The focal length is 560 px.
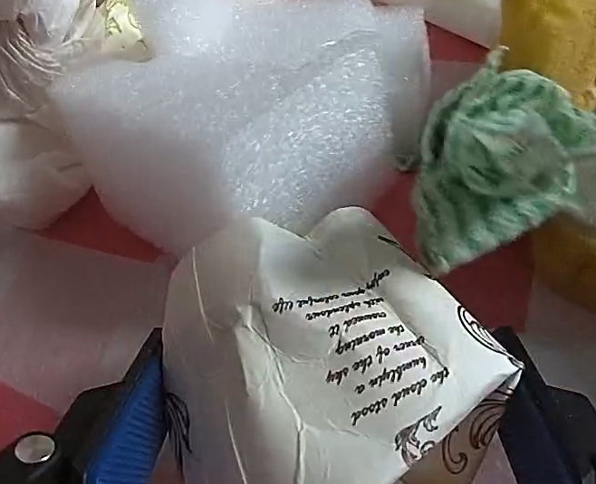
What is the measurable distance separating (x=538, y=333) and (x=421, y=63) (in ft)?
0.299

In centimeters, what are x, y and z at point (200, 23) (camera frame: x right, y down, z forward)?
(-3.2, -7.0, 16.9)

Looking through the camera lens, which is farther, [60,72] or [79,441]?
[60,72]

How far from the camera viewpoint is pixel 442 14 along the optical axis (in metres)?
0.205

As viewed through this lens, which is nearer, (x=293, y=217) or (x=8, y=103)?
(x=293, y=217)

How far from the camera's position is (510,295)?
0.141 metres

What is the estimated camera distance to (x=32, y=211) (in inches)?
7.16

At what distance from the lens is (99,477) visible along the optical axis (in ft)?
0.237

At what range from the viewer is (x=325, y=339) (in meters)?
0.092

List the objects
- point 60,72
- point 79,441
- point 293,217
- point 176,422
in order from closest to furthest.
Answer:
point 79,441, point 176,422, point 293,217, point 60,72

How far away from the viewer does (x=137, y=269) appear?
7.00 inches

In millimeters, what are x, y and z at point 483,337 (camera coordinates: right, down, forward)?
(34, 18, 98)

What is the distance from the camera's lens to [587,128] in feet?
0.346

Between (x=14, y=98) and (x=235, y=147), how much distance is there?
3.82 inches

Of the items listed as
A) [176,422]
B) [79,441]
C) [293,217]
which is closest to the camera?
[79,441]

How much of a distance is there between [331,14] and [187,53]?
51mm

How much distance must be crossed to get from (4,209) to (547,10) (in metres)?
0.182

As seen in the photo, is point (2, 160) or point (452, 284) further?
point (2, 160)

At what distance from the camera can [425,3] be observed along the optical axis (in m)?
0.210

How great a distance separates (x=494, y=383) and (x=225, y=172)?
7.3 centimetres

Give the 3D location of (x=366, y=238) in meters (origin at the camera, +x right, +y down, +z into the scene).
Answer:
(0.014, -0.001, 0.111)

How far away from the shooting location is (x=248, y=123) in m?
0.129
